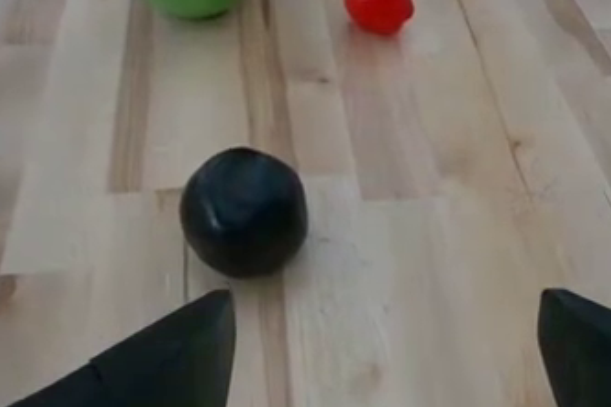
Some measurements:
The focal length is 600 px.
In the left-right direction, how far is the black ball from the fingers? Reply in plain English.
Answer:
Maybe 4.9 cm left.
